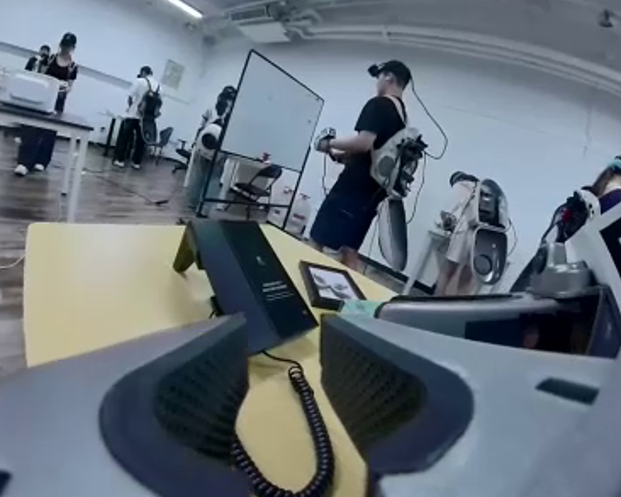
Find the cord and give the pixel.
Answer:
(323, 445)

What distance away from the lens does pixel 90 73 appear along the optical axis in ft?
9.11

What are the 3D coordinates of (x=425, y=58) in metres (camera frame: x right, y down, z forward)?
(1.544, -2.317, 2.595)

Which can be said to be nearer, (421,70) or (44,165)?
(44,165)

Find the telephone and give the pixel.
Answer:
[258, 280]

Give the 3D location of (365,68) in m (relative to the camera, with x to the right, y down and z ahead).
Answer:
(0.822, -2.398, 2.939)

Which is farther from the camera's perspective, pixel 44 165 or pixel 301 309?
pixel 44 165

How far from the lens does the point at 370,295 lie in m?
0.53

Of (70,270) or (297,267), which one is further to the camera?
(297,267)

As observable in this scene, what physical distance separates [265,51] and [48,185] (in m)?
3.96

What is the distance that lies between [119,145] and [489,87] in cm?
509.5

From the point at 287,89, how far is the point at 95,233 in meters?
2.29

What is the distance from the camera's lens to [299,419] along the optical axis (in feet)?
0.76

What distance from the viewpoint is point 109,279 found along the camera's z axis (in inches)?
11.33

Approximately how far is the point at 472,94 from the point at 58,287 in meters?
3.62

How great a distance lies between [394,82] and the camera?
1321mm

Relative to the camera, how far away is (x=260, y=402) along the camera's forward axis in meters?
0.23

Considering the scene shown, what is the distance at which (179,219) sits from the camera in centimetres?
228.8

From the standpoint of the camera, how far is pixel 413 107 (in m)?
2.77
